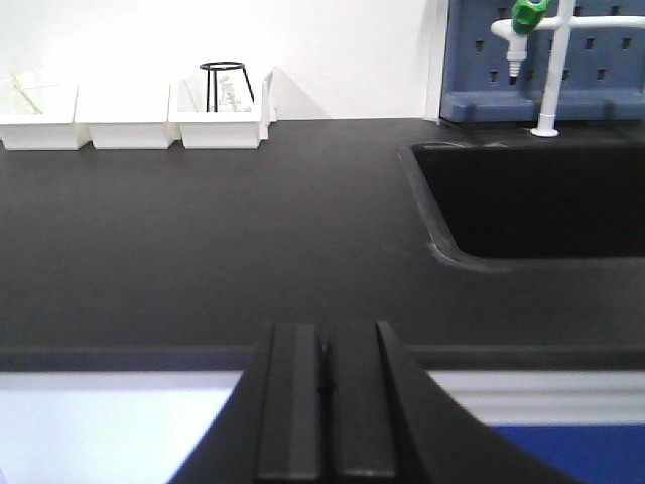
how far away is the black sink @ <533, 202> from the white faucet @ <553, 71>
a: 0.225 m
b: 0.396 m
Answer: a
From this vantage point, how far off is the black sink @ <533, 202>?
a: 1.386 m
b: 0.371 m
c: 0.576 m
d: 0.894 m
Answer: d
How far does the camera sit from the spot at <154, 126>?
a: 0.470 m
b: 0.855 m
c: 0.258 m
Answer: b
